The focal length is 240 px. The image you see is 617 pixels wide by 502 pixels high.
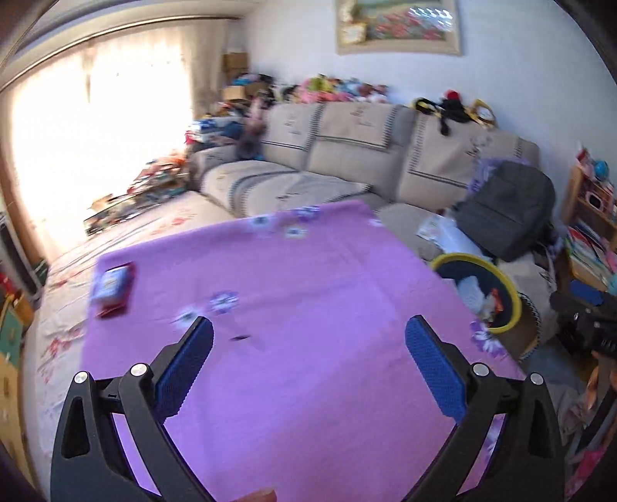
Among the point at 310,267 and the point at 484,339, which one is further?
the point at 310,267

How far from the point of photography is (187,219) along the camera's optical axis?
1724mm

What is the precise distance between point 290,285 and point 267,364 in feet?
0.43

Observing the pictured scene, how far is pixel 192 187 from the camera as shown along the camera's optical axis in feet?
7.29

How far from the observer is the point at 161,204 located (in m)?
2.07

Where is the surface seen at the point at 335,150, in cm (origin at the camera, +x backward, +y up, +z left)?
(-151.3, 71.2, -19.8)

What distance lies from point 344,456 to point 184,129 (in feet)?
10.00

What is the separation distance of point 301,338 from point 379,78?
5.898 ft

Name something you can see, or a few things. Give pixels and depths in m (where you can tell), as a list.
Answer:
- tiny dark scrap [239,338]: 0.273 m
- bright window [96,146]
- purple flowered cloth [309,270]: 0.377 m

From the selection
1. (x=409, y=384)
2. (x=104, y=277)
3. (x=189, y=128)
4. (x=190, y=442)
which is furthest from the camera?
(x=189, y=128)

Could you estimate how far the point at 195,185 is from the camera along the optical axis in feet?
6.85

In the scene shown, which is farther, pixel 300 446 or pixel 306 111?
pixel 306 111

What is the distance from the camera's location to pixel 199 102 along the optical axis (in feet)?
7.15

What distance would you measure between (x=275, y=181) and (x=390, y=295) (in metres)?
1.22

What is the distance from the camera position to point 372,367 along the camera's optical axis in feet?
0.78

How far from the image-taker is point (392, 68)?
1197 millimetres

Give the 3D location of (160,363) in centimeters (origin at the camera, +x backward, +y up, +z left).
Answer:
(-6.9, -4.0, 5.4)

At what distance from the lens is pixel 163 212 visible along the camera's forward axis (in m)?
1.89
